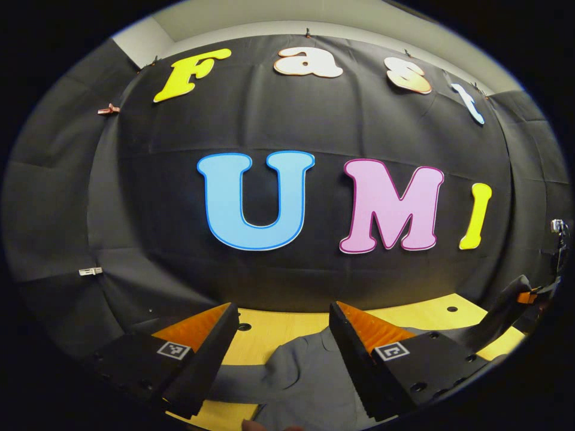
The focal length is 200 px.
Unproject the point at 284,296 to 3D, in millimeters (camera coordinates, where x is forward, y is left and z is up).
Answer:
(622, 9, -323)

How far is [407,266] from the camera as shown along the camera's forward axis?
1.787 feet

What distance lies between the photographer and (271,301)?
642 millimetres

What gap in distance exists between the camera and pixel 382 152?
0.490 meters

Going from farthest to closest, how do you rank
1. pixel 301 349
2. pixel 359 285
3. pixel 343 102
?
1. pixel 359 285
2. pixel 343 102
3. pixel 301 349

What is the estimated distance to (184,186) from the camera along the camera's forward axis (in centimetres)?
52.9

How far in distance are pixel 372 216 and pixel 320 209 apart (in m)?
0.156

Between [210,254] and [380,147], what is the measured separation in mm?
649

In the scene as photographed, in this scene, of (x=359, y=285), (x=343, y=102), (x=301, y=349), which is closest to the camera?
(x=301, y=349)

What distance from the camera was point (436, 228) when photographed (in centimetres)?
50.0

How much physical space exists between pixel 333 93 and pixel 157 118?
62.2 cm

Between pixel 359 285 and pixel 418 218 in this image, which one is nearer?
pixel 418 218

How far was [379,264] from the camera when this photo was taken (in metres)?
0.550

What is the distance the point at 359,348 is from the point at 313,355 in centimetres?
50.5

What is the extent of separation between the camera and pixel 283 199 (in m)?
0.526

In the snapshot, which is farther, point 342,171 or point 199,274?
point 199,274

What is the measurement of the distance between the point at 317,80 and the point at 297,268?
0.702 m

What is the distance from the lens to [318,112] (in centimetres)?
49.3

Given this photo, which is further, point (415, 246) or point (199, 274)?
point (199, 274)

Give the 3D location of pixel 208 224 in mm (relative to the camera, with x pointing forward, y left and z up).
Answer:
(549, 242, -31)

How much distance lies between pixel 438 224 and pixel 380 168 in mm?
304

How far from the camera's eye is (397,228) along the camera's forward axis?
0.515 m

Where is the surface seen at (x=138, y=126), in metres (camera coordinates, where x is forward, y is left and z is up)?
(0.494, 0.578, 0.398)
